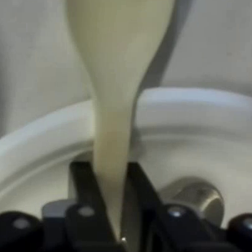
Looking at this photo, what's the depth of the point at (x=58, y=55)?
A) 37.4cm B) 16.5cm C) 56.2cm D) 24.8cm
B
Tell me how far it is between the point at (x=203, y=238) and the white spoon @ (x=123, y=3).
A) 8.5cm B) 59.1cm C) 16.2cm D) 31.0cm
A
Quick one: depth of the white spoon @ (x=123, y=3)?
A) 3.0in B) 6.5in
B
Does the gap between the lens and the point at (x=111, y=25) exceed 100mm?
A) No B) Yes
B
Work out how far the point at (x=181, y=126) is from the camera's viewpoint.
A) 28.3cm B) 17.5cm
B
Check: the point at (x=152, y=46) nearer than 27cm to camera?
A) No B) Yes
B
